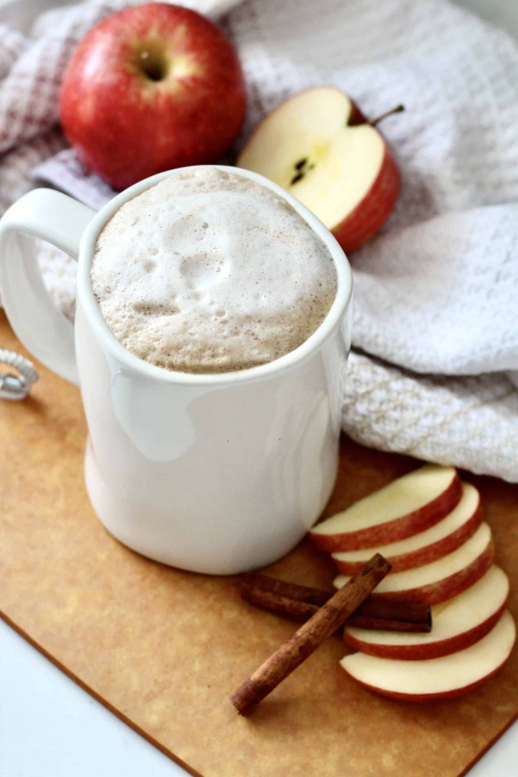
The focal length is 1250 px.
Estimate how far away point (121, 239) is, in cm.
43.0
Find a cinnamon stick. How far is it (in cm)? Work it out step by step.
Pixel: (317, 597)
Edge pixels: (241, 588), (430, 622)
Apparent size = sqrt((430 - 241)**2 + (622 - 588)**2) = 192 px
True size ~ 7.2 cm
Depth = focal length * true size / apparent size = 1250 * 7.2 / 192 = 46.9 cm
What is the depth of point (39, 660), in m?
0.461
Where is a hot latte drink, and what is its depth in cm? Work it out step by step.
Pixel: (210, 274)
Edge pixels: (92, 265), (334, 283)
Apparent size = sqrt((334 - 92)**2 + (283 - 265)**2) = 243 px
True size ~ 8.3 cm
Depth = focal length * true size / apparent size = 1250 * 8.3 / 243 = 42.7 cm
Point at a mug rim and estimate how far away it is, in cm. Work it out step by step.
Pixel: (210, 377)
Edge pixels: (77, 281), (349, 302)
Apparent size = sqrt((349 - 77)**2 + (302 - 281)**2) = 273 px
True size ~ 9.1 cm
Depth = focal length * true size / apparent size = 1250 * 9.1 / 273 = 41.7 cm
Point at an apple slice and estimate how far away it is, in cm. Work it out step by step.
Pixel: (446, 623)
Edge pixels: (356, 649), (508, 595)
Apparent size = sqrt((508 - 356)**2 + (649 - 595)**2) = 161 px
True size ~ 6.0 cm
Depth = focal length * true size / apparent size = 1250 * 6.0 / 161 = 46.6 cm
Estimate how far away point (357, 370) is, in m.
0.520
